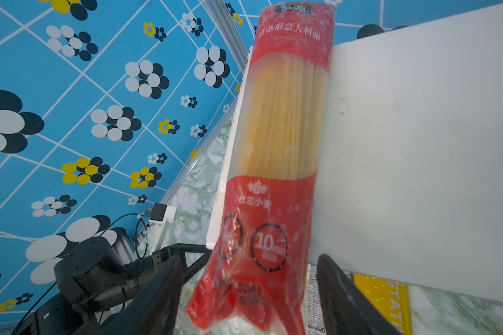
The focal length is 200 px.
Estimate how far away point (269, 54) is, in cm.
17.6
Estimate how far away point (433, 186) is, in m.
0.12
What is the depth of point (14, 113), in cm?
39.9
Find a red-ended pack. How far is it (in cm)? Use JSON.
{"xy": [251, 285], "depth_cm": 9.7}
